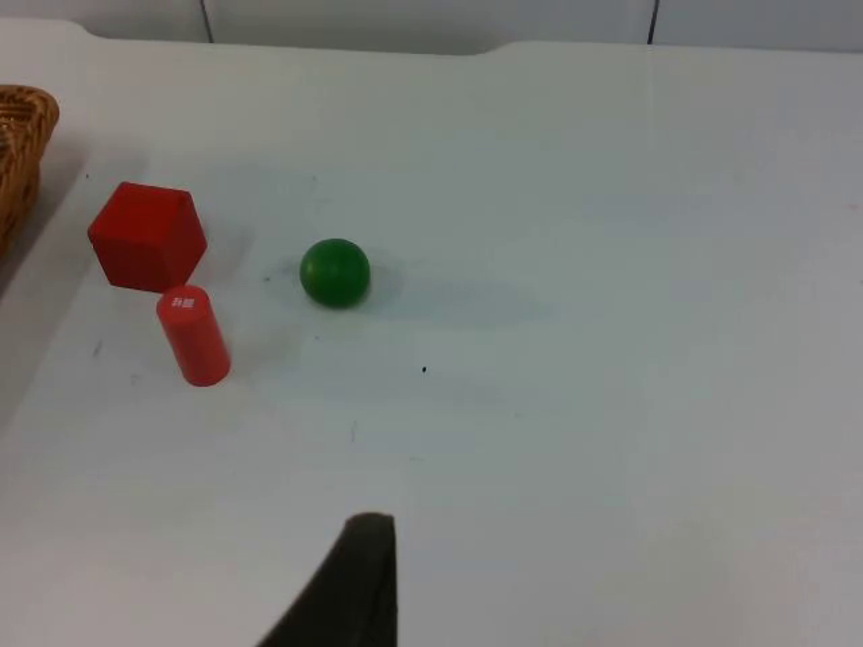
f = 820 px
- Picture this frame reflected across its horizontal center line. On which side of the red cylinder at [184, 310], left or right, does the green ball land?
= right
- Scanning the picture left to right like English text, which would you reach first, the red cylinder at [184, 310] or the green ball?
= the red cylinder
